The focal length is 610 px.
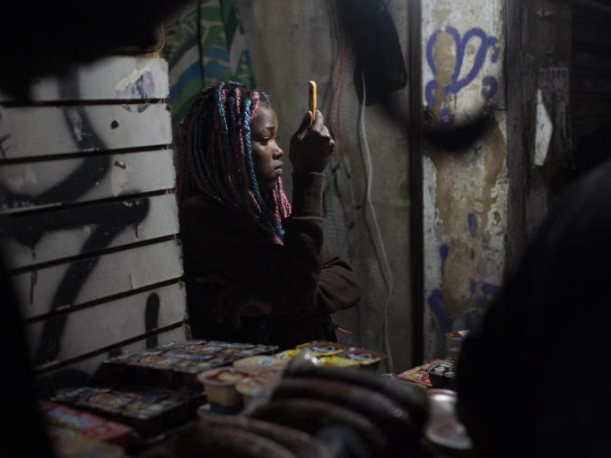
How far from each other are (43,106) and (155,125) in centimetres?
51

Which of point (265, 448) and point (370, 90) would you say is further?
point (370, 90)

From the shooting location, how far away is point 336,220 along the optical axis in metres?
5.15

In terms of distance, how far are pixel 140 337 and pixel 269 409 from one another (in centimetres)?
133

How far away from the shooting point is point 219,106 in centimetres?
340

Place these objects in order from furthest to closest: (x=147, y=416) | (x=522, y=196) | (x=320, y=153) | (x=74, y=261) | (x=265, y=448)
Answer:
(x=522, y=196), (x=320, y=153), (x=74, y=261), (x=147, y=416), (x=265, y=448)

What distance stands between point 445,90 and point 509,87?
443mm

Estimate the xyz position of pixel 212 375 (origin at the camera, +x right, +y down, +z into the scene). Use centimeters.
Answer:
(-30, 48, 197)

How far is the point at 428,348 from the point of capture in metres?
4.82

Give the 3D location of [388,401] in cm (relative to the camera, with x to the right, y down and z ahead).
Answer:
(18, 38, 136)

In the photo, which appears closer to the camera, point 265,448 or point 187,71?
point 265,448

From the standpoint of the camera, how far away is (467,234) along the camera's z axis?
4500 mm

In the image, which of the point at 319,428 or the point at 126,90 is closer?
the point at 319,428

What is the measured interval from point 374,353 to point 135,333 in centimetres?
104

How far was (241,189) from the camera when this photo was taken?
3378 mm

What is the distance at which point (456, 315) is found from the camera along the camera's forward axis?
464cm

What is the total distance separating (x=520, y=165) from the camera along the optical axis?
452cm

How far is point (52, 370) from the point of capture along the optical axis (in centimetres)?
230

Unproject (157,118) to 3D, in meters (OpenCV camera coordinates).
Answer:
(-0.65, -0.48, 2.63)

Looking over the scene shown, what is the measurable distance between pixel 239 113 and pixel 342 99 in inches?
70.9

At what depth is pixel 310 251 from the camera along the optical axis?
310 cm

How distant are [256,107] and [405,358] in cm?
259

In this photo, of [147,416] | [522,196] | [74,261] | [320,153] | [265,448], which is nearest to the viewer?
[265,448]
